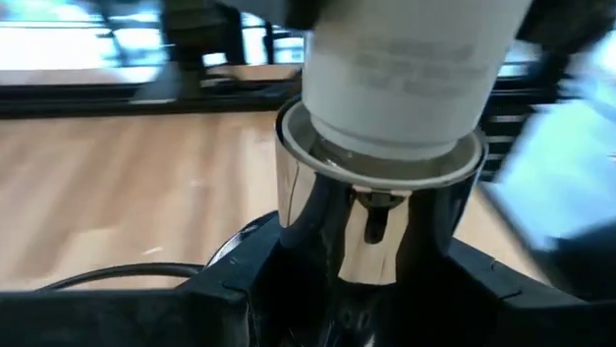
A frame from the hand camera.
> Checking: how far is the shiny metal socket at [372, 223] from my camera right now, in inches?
2.5
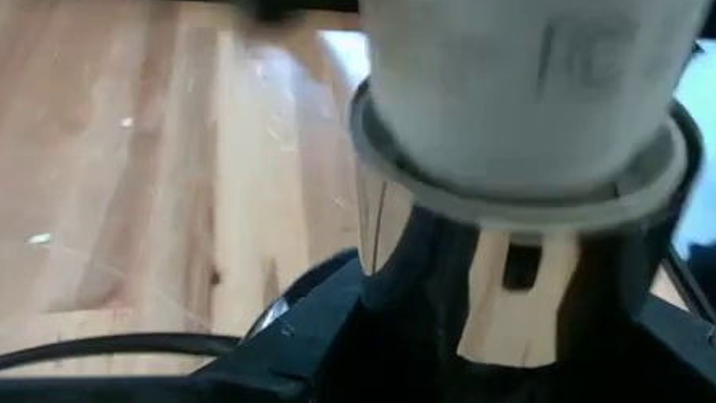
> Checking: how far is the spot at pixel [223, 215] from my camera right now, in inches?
12.7
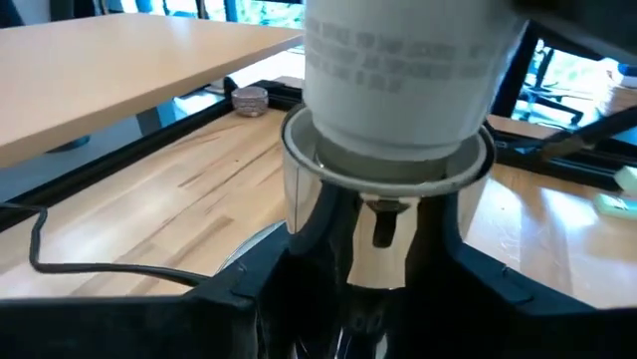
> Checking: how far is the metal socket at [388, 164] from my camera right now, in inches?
2.4
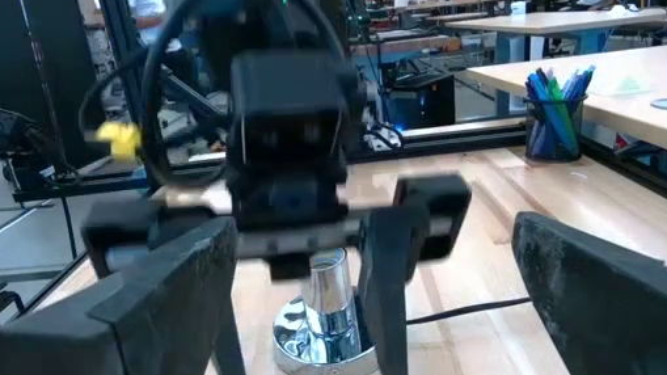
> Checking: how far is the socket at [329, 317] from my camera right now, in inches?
13.0
